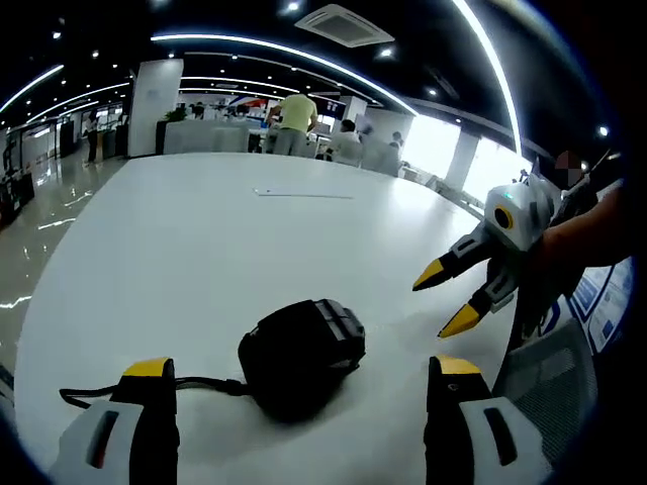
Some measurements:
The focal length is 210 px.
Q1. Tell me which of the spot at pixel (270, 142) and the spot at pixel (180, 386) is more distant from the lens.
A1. spot at pixel (270, 142)

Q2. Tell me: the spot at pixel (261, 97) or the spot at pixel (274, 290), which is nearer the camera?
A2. spot at pixel (274, 290)

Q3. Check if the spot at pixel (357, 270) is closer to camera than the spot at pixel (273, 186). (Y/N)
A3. Y.

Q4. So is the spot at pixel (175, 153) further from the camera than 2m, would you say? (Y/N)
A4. N.

